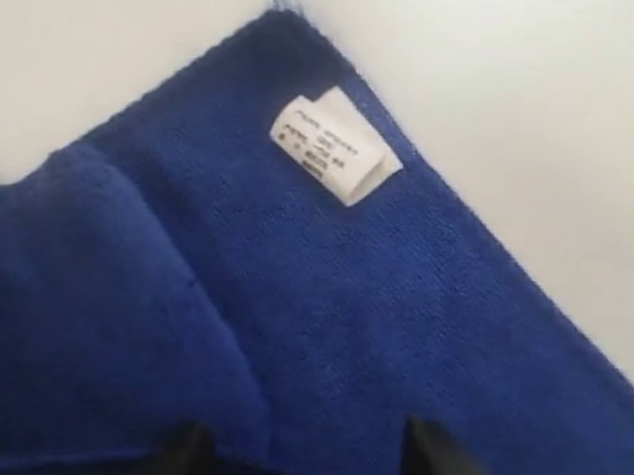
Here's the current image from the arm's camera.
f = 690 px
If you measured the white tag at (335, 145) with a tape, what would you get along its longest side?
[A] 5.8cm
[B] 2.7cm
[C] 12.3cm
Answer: [B]
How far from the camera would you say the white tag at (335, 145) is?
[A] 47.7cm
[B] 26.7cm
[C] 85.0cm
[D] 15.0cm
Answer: [D]
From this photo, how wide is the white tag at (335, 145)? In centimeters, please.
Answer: 1.8cm
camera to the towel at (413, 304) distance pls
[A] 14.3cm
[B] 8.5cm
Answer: [A]
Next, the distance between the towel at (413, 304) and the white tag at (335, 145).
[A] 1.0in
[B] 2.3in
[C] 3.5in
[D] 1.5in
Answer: [D]
